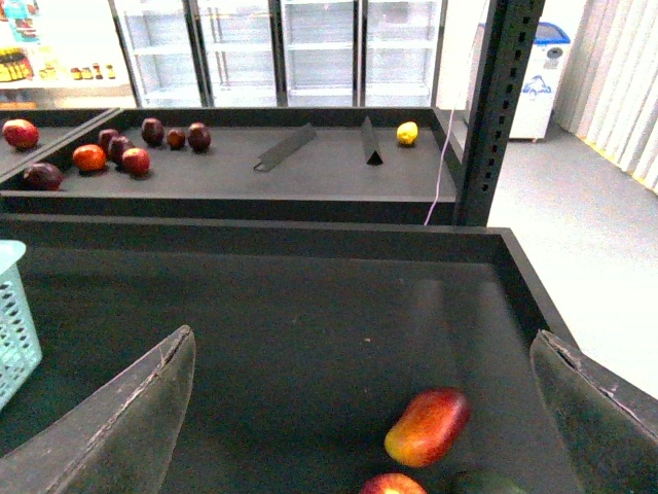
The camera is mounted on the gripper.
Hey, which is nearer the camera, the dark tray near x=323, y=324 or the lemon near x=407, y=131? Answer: the dark tray
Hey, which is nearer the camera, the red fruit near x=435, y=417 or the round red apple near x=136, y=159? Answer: the red fruit
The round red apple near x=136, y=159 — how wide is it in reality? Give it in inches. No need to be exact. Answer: ~3 inches
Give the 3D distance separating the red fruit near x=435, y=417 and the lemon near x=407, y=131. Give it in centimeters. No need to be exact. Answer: ~103 centimeters
